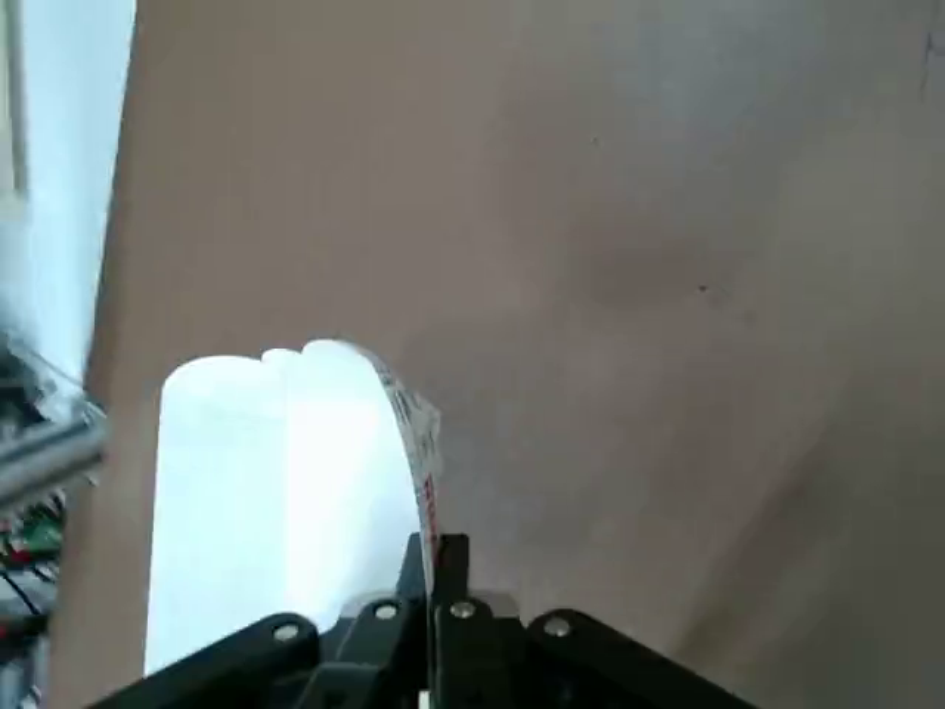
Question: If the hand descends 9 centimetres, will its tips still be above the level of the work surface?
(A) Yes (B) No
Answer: A

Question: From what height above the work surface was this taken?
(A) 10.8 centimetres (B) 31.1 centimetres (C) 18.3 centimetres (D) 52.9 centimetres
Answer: B

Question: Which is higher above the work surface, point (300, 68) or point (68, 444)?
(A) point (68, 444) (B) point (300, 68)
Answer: A

